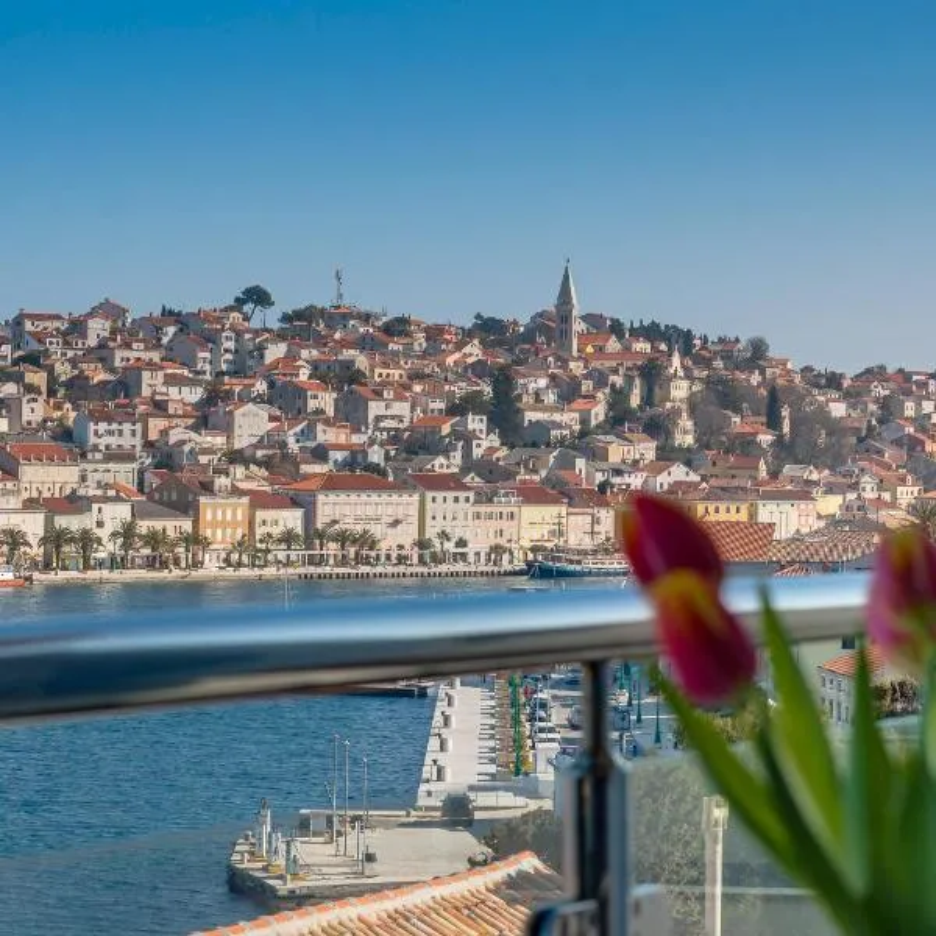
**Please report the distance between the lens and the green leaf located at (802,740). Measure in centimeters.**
134.6 centimeters

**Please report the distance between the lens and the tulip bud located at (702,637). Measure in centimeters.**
132.6 centimeters

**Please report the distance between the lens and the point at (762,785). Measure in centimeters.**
133.9 centimeters

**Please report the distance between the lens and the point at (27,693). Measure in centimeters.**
142.4 centimeters

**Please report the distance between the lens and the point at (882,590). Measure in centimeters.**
135.2 centimeters

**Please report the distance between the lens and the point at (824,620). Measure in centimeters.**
159.4 centimeters

